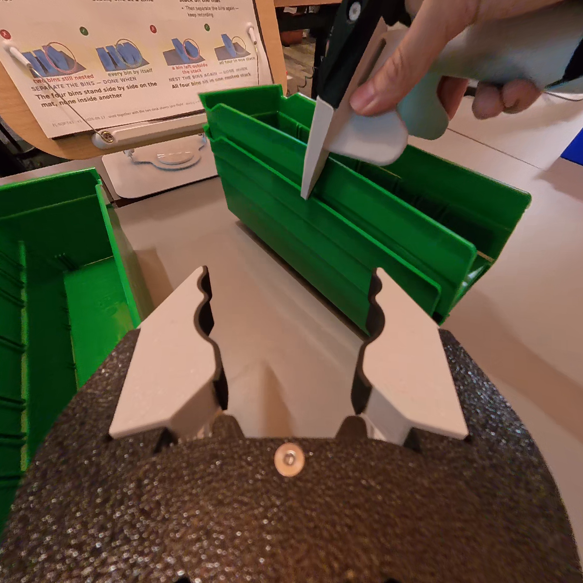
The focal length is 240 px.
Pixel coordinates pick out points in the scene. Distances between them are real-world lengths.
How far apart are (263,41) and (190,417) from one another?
466 millimetres

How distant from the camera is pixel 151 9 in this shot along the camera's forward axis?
269 millimetres

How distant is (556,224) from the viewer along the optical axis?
1.261 ft

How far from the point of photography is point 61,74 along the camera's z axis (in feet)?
0.82

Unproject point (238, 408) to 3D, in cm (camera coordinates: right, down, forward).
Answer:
(-4.7, 10.5, 21.8)

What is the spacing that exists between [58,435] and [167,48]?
1.315 feet

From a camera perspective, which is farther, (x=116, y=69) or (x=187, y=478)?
(x=116, y=69)

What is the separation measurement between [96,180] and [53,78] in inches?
4.35

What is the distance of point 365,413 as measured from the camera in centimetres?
7.3

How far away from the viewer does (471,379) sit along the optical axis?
71 mm

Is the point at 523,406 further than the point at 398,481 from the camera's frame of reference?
Yes

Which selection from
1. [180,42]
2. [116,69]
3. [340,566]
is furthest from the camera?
[180,42]

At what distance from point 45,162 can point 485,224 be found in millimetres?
2488

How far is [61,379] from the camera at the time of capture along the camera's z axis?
0.21m

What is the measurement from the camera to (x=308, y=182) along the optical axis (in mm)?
180

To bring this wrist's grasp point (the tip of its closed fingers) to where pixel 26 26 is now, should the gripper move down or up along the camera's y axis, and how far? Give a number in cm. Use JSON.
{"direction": "up", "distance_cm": 23.4}

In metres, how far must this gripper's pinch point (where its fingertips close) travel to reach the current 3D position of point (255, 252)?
0.18

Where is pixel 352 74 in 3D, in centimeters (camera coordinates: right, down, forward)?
(3.3, -11.6, 13.2)

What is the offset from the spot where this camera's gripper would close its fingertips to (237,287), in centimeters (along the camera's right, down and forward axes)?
(-6.5, 1.0, 14.0)

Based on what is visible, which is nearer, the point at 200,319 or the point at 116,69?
the point at 200,319

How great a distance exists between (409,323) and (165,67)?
0.39m

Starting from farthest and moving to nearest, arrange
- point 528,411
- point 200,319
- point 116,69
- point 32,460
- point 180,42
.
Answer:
point 180,42 → point 116,69 → point 528,411 → point 32,460 → point 200,319

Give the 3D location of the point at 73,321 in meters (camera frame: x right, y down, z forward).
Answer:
(-0.230, 0.031, 0.258)

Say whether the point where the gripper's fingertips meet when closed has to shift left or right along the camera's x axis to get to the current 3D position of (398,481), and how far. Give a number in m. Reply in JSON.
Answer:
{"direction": "right", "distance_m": 0.021}

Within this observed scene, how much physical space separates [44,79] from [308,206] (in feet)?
0.97

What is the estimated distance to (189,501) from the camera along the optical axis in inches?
1.74

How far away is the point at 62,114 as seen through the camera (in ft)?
0.84
